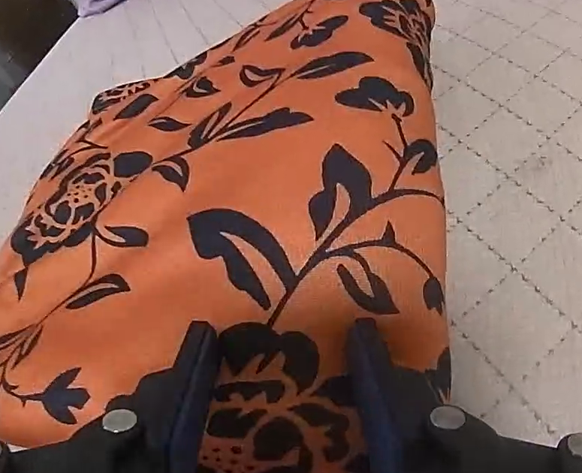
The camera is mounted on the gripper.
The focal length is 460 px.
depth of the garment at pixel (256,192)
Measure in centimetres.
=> The depth is 15.2 cm.
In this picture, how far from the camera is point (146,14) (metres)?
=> Roughly 0.530 m from the viewpoint.
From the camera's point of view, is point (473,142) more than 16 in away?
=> No
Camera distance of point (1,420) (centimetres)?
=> That's 13.3 cm.
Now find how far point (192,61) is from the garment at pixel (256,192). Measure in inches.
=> Best guess: 5.8 in.
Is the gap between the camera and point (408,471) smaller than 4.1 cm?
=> No
